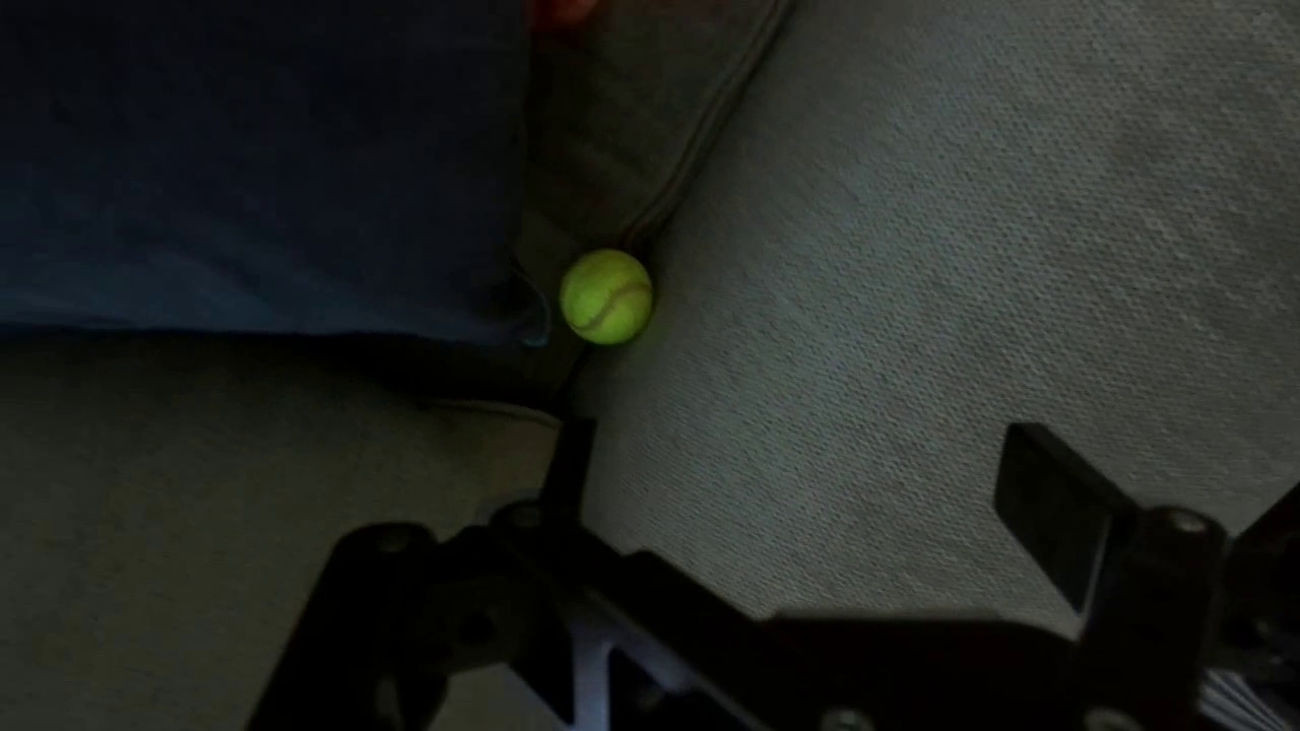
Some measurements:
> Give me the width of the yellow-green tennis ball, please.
0.061 m
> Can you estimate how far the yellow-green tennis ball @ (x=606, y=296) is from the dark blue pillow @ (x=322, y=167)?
0.227 m
